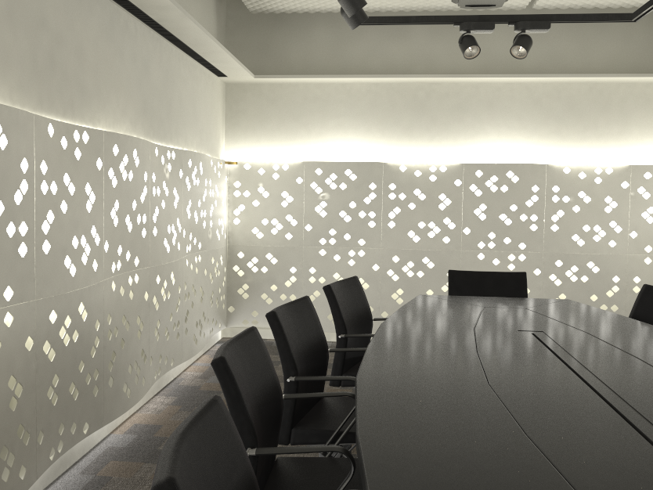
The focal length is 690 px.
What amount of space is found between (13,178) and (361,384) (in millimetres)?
1334

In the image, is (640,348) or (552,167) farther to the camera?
(552,167)

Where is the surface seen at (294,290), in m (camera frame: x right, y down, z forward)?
(-0.25, 0.35, 5.36)

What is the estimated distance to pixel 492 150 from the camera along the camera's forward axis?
5301mm

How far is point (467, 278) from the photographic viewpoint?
12.4 ft

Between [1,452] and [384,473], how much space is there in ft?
5.50

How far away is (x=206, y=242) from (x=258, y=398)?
118 inches

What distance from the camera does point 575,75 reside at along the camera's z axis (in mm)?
4988

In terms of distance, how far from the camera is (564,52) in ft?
17.1

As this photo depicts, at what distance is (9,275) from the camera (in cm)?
227

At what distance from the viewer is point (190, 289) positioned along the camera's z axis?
14.5ft

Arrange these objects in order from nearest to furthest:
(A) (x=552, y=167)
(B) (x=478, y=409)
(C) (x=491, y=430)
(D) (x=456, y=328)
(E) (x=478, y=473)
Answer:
(E) (x=478, y=473) < (C) (x=491, y=430) < (B) (x=478, y=409) < (D) (x=456, y=328) < (A) (x=552, y=167)

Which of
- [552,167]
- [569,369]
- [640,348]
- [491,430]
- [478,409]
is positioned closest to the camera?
[491,430]

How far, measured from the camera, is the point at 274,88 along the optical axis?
5409mm

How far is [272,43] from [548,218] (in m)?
2.49

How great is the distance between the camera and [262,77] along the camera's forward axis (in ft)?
17.0

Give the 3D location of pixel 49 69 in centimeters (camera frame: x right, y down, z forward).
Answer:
(-105, -67, 260)

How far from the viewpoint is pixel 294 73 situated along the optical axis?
5.39 metres

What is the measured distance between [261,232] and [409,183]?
1.18 m

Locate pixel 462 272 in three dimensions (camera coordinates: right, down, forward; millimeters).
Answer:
(735, 146, 3786)

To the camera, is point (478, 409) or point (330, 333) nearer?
point (478, 409)

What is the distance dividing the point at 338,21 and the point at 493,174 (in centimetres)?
167

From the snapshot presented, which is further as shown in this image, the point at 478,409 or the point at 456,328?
the point at 456,328
